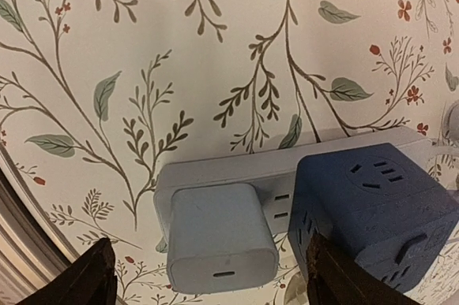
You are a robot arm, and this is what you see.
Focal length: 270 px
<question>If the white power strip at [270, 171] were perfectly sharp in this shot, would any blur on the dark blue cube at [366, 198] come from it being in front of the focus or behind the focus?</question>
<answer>in front of the focus</answer>
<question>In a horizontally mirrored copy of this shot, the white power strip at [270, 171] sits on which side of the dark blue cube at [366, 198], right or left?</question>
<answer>right</answer>
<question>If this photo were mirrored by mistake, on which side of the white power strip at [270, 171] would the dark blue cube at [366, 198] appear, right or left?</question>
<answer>left</answer>
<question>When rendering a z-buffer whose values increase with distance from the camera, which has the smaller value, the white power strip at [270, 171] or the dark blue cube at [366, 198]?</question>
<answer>the dark blue cube</answer>
